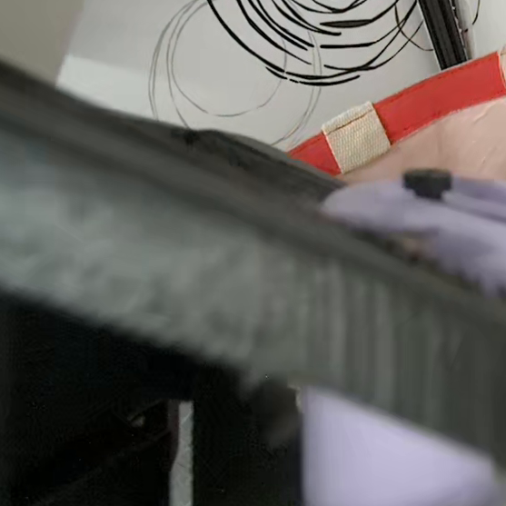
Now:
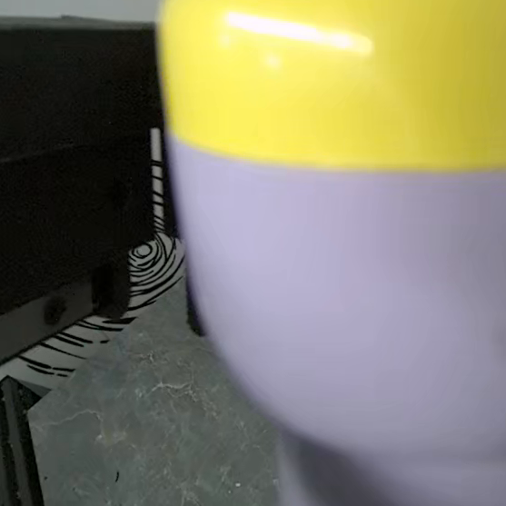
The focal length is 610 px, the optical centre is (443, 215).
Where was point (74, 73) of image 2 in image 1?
moved
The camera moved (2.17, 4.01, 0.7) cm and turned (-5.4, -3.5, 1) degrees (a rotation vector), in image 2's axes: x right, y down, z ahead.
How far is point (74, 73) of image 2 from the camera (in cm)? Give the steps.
Same point in image 1: it moved, so can't triangulate
Depth ≈ 10.3 cm
